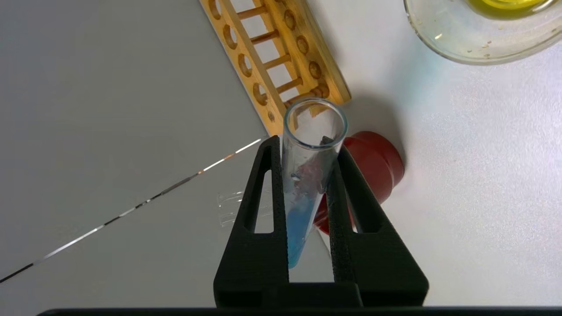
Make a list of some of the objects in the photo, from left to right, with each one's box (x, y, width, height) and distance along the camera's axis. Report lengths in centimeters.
wooden test tube rack: [200, 0, 150, 136]; 30.3 cm
red container: [314, 131, 90, 103]; 27.0 cm
clear glass bowl: [404, 0, 158, 65]; 18.0 cm

